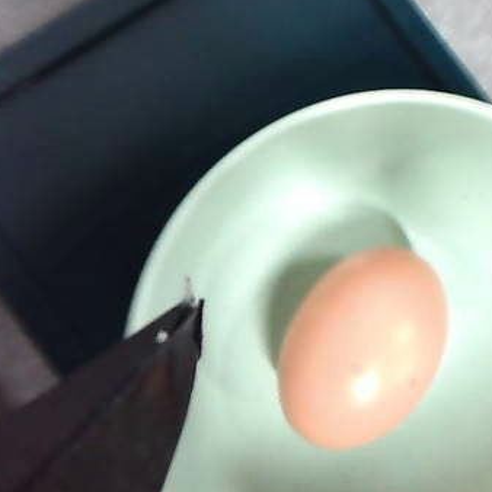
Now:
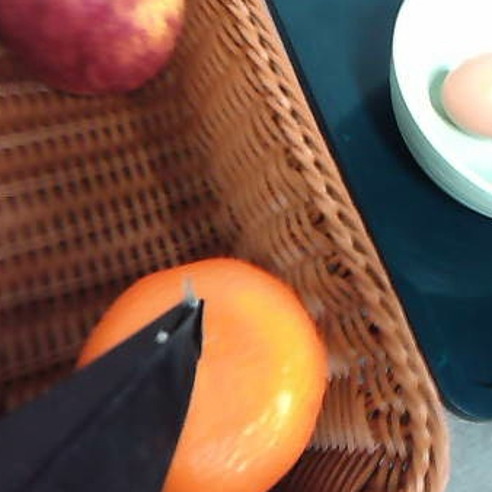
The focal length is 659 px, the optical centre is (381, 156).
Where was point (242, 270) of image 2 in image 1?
out of view
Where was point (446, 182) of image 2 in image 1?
out of view
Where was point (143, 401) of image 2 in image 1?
on the gripper
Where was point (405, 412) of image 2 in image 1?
out of view
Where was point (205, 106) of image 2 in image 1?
out of view
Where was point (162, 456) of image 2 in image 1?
on the gripper
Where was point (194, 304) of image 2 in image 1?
on the gripper
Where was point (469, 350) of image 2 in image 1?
out of view
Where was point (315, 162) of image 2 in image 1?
out of view
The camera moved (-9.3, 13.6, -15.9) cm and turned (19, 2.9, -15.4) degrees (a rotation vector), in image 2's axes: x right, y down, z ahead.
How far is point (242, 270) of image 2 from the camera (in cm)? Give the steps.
Same point in image 1: out of view, so can't triangulate
Depth ≈ 21.6 cm
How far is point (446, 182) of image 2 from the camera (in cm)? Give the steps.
Same point in image 1: out of view, so can't triangulate
Depth ≈ 29.4 cm
